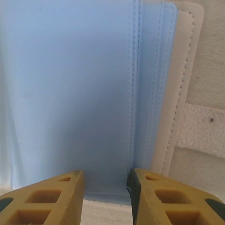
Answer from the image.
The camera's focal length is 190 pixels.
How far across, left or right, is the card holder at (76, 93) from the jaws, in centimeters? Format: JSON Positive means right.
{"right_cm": -1.6}
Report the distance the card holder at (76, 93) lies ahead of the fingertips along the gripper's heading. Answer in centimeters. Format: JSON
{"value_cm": 1.7}
